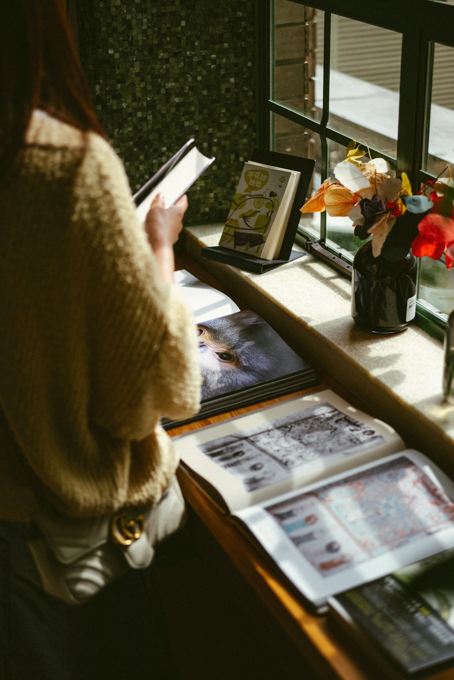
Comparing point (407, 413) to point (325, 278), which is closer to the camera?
point (407, 413)

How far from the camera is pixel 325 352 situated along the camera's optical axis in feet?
4.44

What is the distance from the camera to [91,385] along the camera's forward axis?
82cm

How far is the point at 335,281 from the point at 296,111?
466mm

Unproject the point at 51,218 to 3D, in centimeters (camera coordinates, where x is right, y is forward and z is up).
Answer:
(-19, 71, 13)

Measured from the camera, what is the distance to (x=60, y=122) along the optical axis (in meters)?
0.71

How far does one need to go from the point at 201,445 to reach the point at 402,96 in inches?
29.4

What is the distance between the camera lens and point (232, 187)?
6.20ft

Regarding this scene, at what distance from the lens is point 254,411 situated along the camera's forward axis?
124 centimetres

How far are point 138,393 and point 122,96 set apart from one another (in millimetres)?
1157

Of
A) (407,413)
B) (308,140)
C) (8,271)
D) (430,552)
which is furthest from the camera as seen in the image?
(308,140)

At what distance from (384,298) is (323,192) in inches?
9.7

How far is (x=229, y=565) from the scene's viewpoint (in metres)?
1.70

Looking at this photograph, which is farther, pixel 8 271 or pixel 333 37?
pixel 333 37

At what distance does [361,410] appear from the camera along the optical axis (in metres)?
1.23

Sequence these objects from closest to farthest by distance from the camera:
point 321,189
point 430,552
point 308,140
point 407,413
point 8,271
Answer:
point 8,271 → point 430,552 → point 407,413 → point 321,189 → point 308,140

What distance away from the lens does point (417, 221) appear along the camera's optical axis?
1.14 m

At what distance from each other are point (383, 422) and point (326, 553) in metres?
0.34

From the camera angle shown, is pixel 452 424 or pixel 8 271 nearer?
pixel 8 271

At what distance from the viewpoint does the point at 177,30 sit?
5.55 feet

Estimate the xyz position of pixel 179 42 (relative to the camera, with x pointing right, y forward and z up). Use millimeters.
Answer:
(-120, 1706, 756)

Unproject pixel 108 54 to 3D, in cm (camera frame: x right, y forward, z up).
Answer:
(-29, 166, 71)

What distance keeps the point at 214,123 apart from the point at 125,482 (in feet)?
3.99
